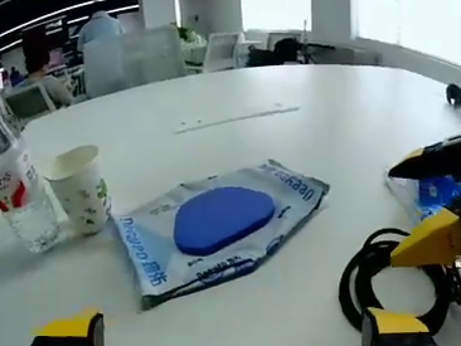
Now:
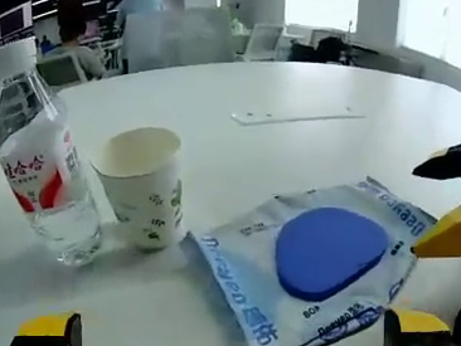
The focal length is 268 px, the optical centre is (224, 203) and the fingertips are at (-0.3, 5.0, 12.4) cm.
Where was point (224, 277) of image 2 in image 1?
[132, 242]
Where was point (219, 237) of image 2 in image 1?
[135, 217]
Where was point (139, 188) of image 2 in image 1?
[70, 186]
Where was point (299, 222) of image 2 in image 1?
[196, 200]
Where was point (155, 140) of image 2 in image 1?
[86, 153]
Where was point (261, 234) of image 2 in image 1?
[166, 213]
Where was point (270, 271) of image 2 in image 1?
[170, 237]
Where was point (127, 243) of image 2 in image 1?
[76, 232]
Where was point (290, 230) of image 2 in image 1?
[187, 207]
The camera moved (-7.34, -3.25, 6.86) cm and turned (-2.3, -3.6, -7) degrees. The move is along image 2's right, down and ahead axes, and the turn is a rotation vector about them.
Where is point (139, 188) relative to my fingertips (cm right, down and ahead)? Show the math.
Same point in image 1: (70, 186)
Lens distortion: too large to triangulate
Depth by eye ≈ 16.4 cm
Right of the camera ≈ -5.4 cm
Down from the camera ≈ -1.0 cm
From the fingertips = (right, down, depth) − fingertips = (-5.4, -1.0, 16.4) − (-0.3, 5.0, 12.4) = (-5.1, -6.0, 4.0) cm
If I closed now, would that point be between the fingertips? no
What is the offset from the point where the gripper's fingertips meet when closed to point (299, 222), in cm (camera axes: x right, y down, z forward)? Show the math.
Same point in image 1: (196, 200)
Lens distortion: small
Corrected for the turn = (196, 200) rotated by (2.3, 3.6, 7) degrees = (214, 187)
Disparity in x = 214 − 299 = -85 px
Pixels from centre = 214 − 224 = -10 px
Depth = (focal length × move right − pixels from centre × move ahead) ÷ disparity = (268 × (-7.34) − (-10) × 6.86) ÷ (-85) = (-1967.12 − (-68.6)) ÷ (-85) = -1898.52 ÷ (-85) = 22.3 cm
Right of the camera = (x − centre x) × depth ÷ focal length = (299 − 224) × 22.3 ÷ 268 = 6.2 cm
Down from the camera = (y − centre y) × depth ÷ focal length = (222 − 203) × 22.3 ÷ 268 = 1.6 cm
From the fingertips = (right, down, depth) − fingertips = (6.2, 1.6, 22.3) − (-0.3, 5.0, 12.4) = (6.5, -3.4, 9.9) cm
If I closed now, would that point be between the fingertips? no
